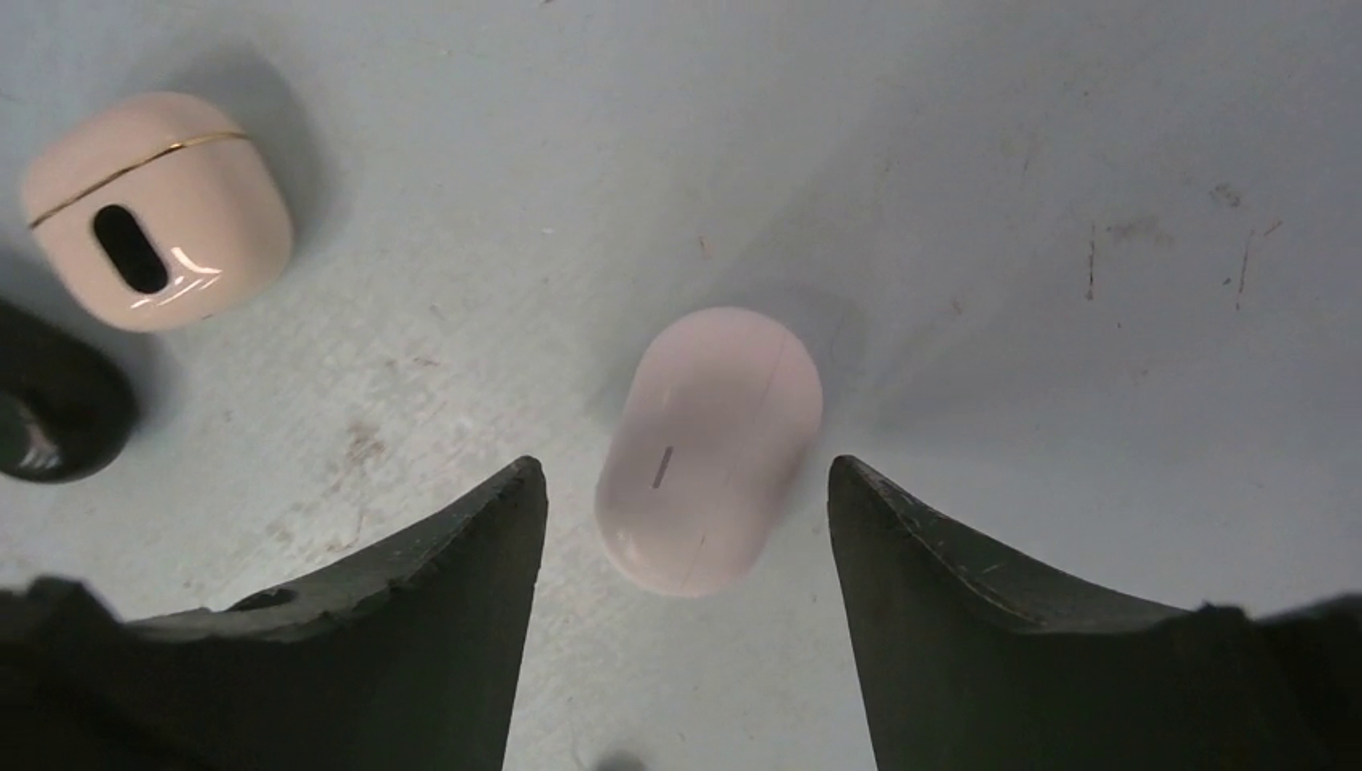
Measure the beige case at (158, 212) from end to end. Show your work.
Real span: about 5.1 cm
Opposite edges: (55, 265), (262, 161)
Apparent span = sqrt((262 - 55)^2 + (265 - 161)^2) = 232 px
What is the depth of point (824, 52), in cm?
13.5
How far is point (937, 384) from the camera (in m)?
0.15
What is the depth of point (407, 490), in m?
0.18
